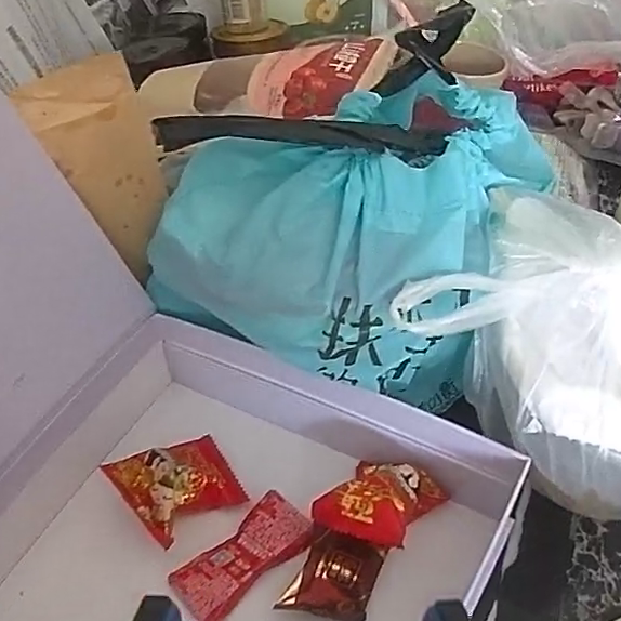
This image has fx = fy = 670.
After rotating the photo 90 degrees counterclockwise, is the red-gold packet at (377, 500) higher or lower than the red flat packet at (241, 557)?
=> Higher.
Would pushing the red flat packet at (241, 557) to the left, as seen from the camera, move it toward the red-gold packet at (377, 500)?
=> No.
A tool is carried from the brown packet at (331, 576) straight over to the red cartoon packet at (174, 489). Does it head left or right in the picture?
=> Left.
